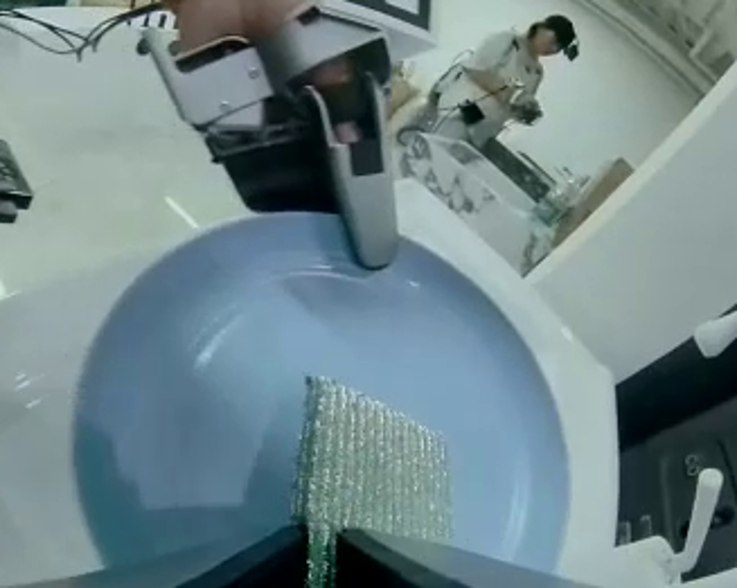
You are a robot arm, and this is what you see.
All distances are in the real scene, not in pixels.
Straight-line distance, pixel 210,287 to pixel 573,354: 54.3 cm.
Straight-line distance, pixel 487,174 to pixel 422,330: 117.4 cm.
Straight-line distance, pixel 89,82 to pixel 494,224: 241.9 cm.
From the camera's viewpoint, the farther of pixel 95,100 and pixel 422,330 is pixel 95,100.
